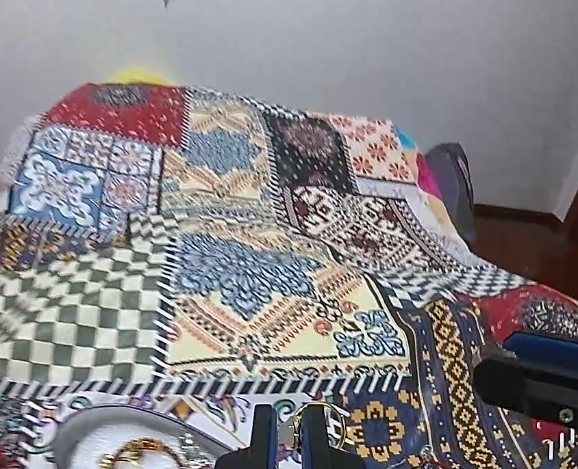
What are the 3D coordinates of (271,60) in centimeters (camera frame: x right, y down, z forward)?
(-6.1, -61.9, 139.7)

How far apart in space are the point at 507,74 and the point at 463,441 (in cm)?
176.4

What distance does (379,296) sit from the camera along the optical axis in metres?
0.347

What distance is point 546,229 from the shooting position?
2.015 metres

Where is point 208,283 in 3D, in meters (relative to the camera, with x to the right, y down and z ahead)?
(-0.060, 0.035, 0.307)

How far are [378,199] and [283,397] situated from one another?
49.4 centimetres

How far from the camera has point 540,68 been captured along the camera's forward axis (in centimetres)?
155.9

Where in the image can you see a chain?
(137, 464)

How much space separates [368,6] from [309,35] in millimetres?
243

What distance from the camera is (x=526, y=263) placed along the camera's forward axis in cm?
172.8

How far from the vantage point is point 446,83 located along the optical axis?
1556mm

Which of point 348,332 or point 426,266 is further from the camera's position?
point 426,266

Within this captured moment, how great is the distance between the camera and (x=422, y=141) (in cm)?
169.0

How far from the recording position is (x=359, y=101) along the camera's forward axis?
5.077 feet

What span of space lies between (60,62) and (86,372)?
4.448 feet

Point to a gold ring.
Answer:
(325, 420)

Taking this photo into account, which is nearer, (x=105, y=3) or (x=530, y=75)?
(x=105, y=3)

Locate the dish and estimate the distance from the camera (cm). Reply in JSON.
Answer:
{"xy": [99, 440], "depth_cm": 18.7}

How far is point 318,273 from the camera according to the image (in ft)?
1.144

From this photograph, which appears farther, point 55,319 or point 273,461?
point 55,319
